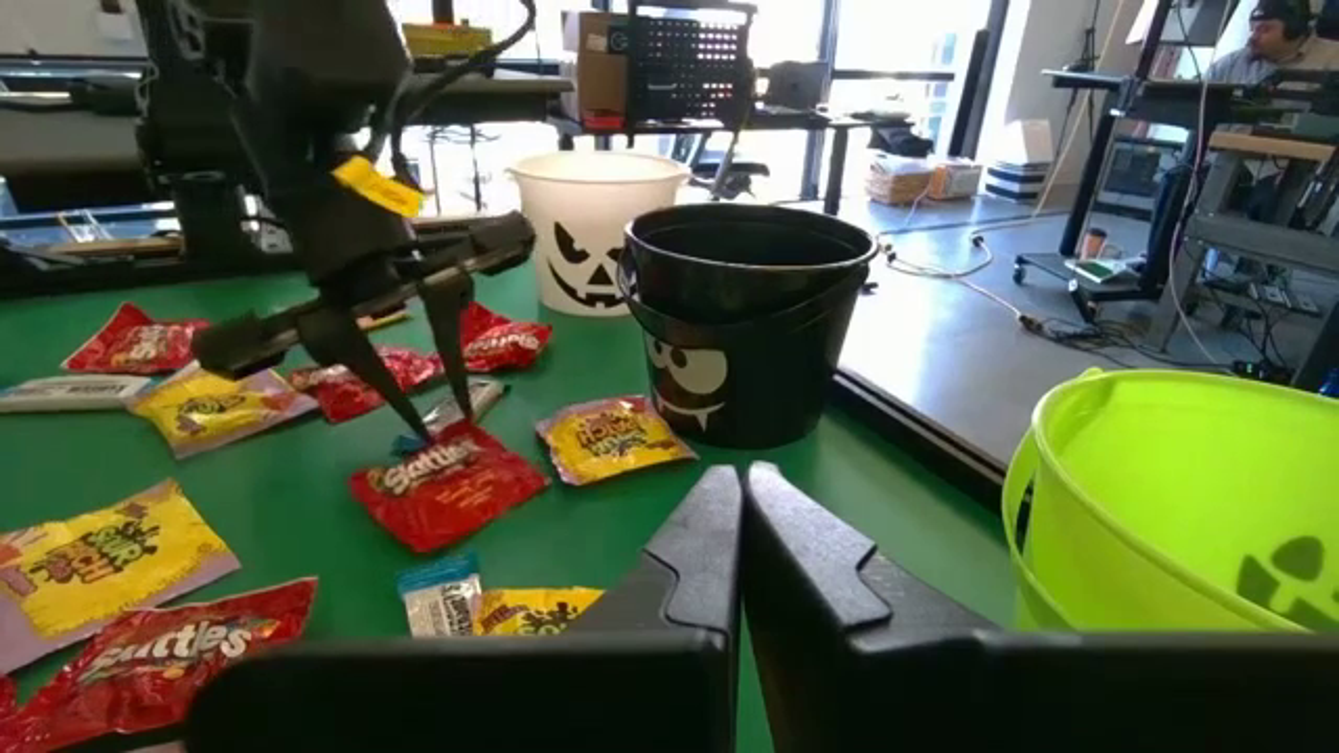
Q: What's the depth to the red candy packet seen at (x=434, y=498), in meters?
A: 0.337 m
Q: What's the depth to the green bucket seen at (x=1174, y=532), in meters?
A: 0.263 m
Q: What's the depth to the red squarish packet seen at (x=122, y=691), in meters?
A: 0.224 m
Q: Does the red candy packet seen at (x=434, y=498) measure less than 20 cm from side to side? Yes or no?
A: Yes
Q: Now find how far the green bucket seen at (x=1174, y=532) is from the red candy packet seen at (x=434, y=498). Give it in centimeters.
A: 32.3 cm
